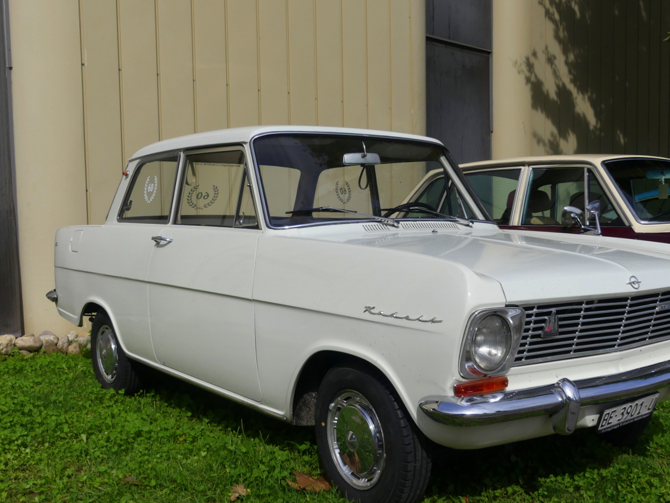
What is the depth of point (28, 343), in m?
6.336
